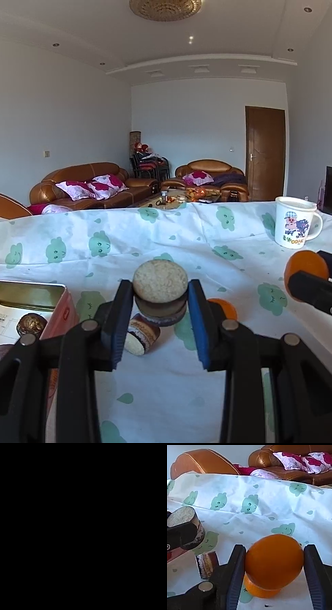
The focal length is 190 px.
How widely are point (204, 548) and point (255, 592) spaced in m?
0.149

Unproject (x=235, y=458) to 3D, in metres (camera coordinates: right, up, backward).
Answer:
(-0.223, 1.023, -2.734)

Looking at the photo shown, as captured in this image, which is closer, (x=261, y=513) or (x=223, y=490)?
(x=261, y=513)

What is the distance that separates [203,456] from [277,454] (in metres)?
1.456

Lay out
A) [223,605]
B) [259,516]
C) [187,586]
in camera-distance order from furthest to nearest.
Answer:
[259,516] > [187,586] > [223,605]

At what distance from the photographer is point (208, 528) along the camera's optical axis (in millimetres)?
396

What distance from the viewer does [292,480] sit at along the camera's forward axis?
2188 mm

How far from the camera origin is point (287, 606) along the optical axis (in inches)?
8.20

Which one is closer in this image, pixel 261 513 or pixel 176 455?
pixel 261 513

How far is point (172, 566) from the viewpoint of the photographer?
0.933 feet

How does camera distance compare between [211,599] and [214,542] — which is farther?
[214,542]

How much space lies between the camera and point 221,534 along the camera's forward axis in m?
0.369

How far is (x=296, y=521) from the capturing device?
1.296 feet

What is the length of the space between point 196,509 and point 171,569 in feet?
0.814

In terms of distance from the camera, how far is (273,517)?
43.3 centimetres

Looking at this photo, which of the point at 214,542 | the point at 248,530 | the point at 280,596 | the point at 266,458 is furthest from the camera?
the point at 266,458

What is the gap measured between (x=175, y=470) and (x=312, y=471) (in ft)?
6.067

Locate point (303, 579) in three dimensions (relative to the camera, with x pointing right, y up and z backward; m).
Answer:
(0.071, -0.072, -0.246)

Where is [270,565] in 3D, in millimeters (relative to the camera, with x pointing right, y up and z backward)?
(12, -22, -109)

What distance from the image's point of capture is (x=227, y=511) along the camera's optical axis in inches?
18.73

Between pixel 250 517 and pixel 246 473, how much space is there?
1271 millimetres

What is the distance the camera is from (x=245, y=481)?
0.515 m

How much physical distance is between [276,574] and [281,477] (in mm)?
2132
